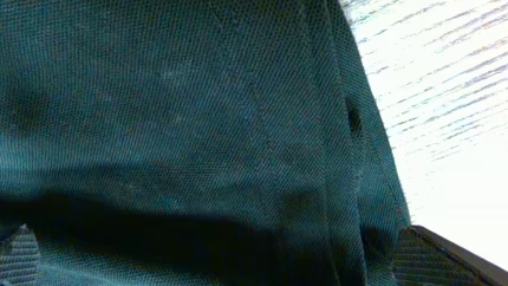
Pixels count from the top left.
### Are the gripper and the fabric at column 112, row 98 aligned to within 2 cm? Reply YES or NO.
NO.

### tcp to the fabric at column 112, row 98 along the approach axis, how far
Approximately 34 mm.

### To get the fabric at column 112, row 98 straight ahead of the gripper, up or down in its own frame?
Up.

